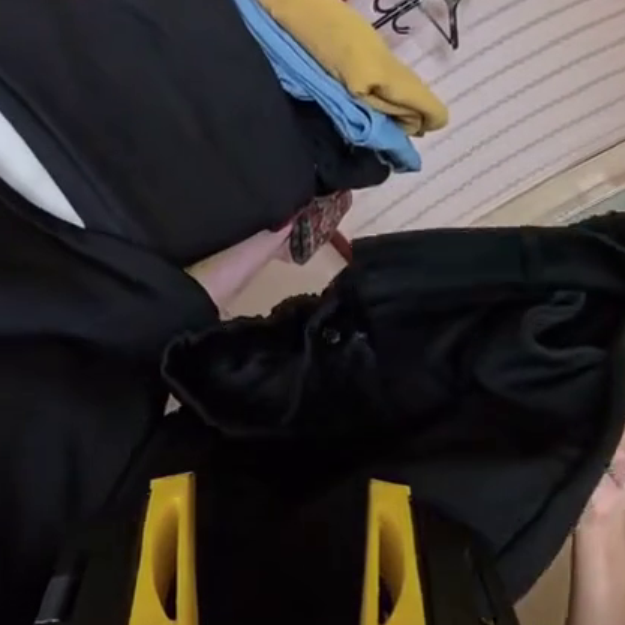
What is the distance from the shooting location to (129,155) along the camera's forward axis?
254 mm

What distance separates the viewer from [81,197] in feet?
0.757

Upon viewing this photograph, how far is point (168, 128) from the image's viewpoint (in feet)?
0.913

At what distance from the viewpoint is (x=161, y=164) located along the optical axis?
272mm
